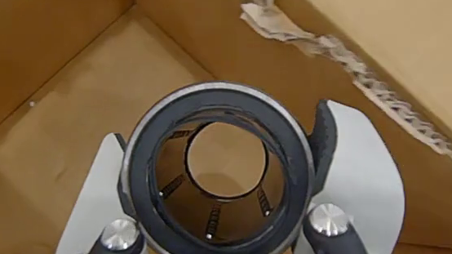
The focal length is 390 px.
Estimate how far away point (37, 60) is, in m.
0.27
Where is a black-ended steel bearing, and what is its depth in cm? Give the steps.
Location: (201, 231)
Endpoints: (122, 163), (312, 192)
Size in the image = sqrt((312 - 122)**2 + (192 - 163)**2) = 192 px
Real size ~ 4.8 cm
Distance = focal length * real size / size in the image = 390 * 4.8 / 192 = 9.8 cm
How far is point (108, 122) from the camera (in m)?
0.30
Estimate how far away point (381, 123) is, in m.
0.18
